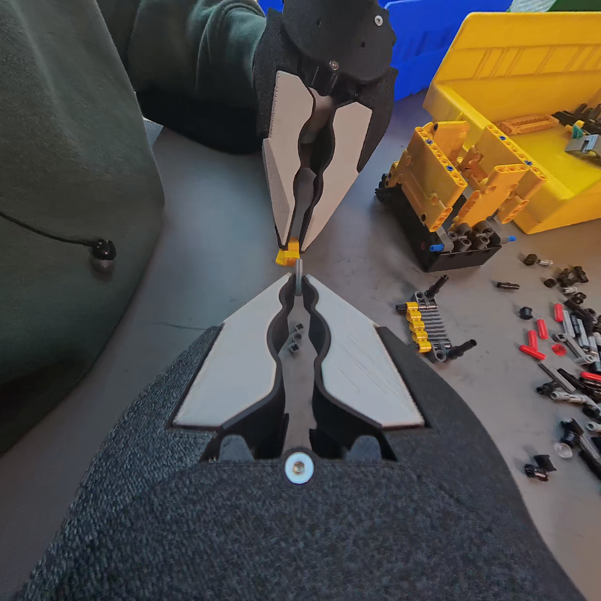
The surface at x=48, y=241 vs the surface at x=553, y=288: is the first one farther from the camera? Reply YES or NO. NO
How much distance lies between the surface at x=289, y=241 and the surface at x=445, y=318, point to point (millimetres)? 135
Find the real distance, not the image one, between the surface at x=583, y=484 and the surface at x=48, y=241. Measure in millimetres. 339
depth of the surface at x=360, y=32
Measure in millimetres. 159
The surface at x=73, y=404 to the surface at x=360, y=32, how far (millimetres)? 286
Guess how far the surface at x=289, y=241 is from the lens. Measure in millimetres. 171
